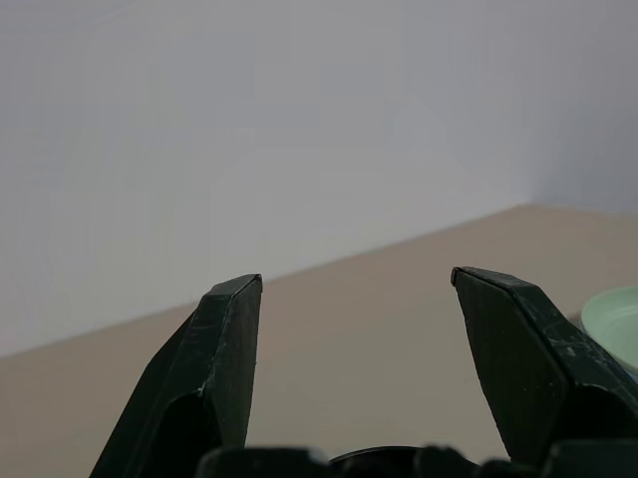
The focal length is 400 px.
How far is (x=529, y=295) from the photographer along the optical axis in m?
0.076

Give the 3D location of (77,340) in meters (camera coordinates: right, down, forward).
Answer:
(-0.313, 0.124, 0.501)

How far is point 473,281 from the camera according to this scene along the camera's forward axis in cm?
9.4

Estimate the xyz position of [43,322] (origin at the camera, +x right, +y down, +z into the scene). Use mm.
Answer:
(-349, 99, 488)

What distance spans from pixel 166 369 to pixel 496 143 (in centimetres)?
88.2

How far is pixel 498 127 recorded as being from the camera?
2.660 feet

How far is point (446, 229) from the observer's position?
2.565 ft

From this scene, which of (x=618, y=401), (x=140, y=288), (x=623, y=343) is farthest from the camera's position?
(x=140, y=288)

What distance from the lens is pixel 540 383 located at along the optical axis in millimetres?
66

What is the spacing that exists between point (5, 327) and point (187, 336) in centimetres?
54.6

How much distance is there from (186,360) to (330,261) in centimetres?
61.4

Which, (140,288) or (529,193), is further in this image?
(529,193)

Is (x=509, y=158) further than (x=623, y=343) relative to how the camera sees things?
Yes

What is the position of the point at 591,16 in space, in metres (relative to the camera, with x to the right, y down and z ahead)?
(0.603, -0.509, 0.867)

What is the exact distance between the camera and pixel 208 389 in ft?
0.197

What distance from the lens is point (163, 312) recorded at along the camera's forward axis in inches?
21.78

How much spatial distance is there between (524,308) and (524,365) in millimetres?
10

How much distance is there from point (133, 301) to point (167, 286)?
0.160 ft

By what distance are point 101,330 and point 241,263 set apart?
20.8 centimetres

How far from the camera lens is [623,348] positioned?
346mm

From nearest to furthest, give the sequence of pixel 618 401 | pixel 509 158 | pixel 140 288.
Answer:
pixel 618 401
pixel 140 288
pixel 509 158

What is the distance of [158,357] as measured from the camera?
6.6 cm

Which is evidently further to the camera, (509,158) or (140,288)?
(509,158)
